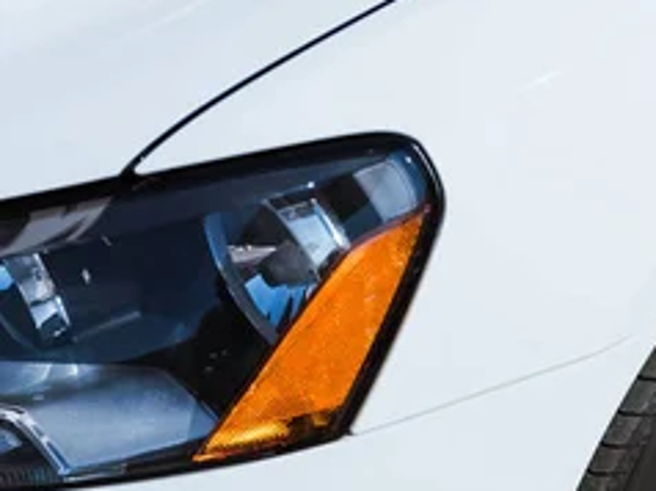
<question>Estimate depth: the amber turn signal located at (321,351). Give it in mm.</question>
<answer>1925 mm</answer>
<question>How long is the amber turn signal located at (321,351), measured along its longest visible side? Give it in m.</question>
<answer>0.247 m</answer>
